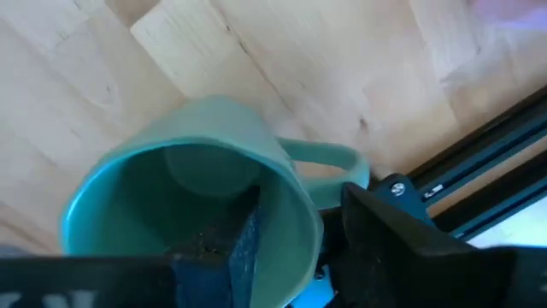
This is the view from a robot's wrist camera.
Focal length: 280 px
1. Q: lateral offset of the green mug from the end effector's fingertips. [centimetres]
left by 7.8
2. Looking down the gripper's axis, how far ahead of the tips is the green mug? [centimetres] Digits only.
4.6
